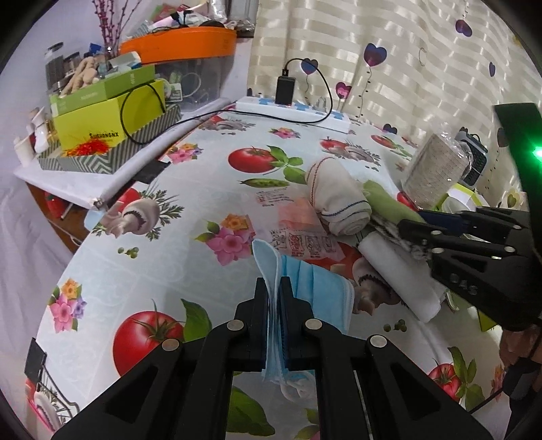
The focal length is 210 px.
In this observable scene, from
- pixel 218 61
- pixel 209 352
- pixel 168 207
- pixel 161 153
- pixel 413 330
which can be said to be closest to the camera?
pixel 209 352

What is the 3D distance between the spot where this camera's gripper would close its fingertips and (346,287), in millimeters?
53

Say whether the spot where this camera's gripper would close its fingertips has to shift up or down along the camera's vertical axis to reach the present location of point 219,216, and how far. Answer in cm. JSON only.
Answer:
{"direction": "up", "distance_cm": 4.8}

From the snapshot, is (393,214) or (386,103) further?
(386,103)

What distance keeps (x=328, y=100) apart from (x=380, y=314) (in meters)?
0.54

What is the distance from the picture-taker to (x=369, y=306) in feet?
0.50

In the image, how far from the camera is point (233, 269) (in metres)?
0.17

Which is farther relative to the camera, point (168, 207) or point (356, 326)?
point (168, 207)

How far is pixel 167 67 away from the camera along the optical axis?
1.081ft

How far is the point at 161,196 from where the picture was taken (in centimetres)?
21.2

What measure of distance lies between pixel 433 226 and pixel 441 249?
3.6cm

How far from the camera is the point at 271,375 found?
0.10 metres

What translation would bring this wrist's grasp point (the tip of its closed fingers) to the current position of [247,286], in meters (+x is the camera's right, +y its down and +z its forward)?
(-0.018, 0.009, 0.026)

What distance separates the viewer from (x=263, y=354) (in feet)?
0.22

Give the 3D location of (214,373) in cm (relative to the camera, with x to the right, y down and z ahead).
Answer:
(-1.7, 4.4, 5.2)

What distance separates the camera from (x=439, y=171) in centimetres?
20.1

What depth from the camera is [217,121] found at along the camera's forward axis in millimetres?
364

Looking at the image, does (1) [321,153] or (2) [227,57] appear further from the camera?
(2) [227,57]

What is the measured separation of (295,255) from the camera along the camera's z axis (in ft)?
0.58

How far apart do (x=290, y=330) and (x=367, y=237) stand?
135 millimetres

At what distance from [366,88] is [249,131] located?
13.76 inches

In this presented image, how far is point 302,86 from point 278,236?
47.3cm

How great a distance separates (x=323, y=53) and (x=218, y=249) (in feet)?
1.72

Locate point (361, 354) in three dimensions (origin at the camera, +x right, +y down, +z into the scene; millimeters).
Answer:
(34, 46, 62)

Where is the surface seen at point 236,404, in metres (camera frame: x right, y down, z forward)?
(-0.022, 0.112, 0.098)

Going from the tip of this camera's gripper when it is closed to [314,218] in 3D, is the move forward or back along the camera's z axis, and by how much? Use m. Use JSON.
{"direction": "forward", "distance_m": 0.074}

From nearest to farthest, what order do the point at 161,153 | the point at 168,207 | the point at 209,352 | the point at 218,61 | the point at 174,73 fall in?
the point at 209,352 < the point at 168,207 < the point at 161,153 < the point at 174,73 < the point at 218,61
